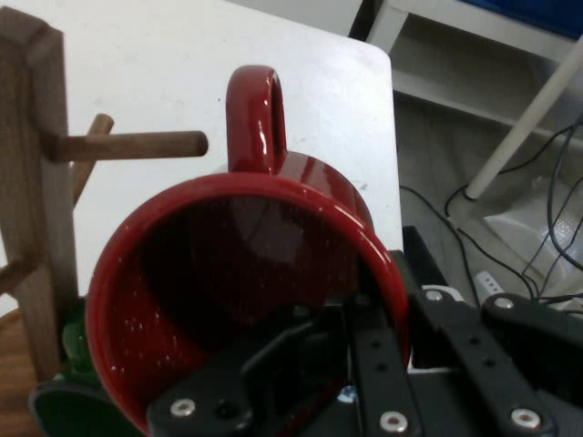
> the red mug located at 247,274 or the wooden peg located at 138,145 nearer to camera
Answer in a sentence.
Out of the red mug located at 247,274 and the wooden peg located at 138,145, closest to the camera is the wooden peg.
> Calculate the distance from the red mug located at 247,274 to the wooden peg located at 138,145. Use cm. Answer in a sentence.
The straight-line distance between the red mug located at 247,274 and the wooden peg located at 138,145 is 6.8 centimeters.
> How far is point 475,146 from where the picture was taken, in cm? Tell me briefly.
The camera is separated from point 475,146 by 159.8 centimeters.
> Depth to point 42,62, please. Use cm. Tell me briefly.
Along the camera's viewing axis, point 42,62 is 17.1 centimeters out.
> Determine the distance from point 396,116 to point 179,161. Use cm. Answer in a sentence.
The vector from point 396,116 to point 179,161 has a length of 111.9 centimeters.
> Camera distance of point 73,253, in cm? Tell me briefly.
Point 73,253 lies at roughly 24.9 centimeters from the camera.
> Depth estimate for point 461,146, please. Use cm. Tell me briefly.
Point 461,146 has a depth from the camera of 157.9 centimeters.
